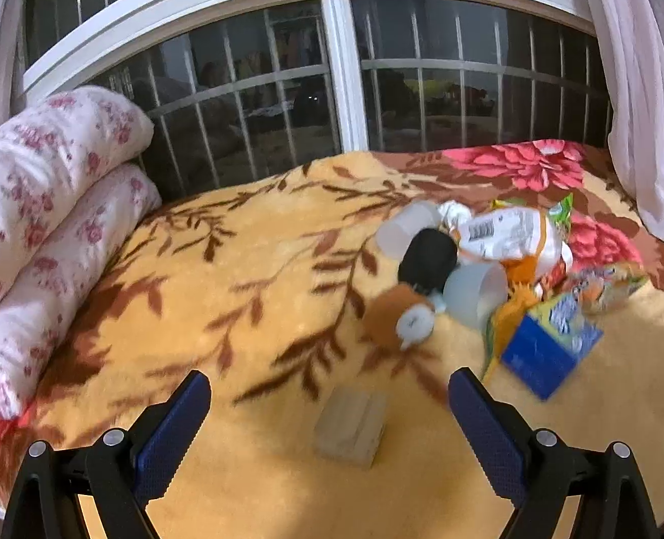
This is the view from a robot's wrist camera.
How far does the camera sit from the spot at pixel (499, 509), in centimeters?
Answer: About 11.6 cm
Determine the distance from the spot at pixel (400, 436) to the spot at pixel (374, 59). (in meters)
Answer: About 0.733 m
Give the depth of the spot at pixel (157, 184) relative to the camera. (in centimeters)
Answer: About 76.8 cm
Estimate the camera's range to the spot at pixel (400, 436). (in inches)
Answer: About 6.9 in
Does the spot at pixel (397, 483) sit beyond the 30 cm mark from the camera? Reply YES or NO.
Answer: NO
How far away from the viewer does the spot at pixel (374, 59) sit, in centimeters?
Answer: About 59.9 cm
